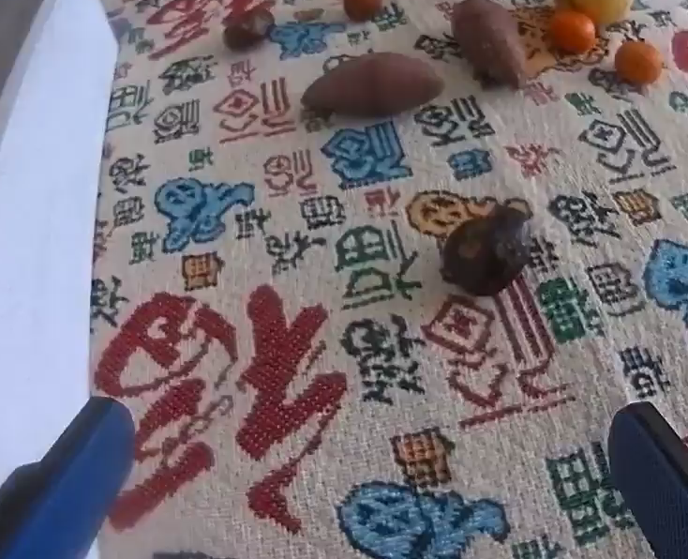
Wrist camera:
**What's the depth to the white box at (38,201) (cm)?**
25.6 centimeters.

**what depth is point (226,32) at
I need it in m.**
0.398 meters.

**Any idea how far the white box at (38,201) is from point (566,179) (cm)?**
27.1 centimeters.

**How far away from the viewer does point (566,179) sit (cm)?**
28.8 centimeters.

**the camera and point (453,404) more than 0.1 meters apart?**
Yes.

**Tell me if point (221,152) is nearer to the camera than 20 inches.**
Yes.

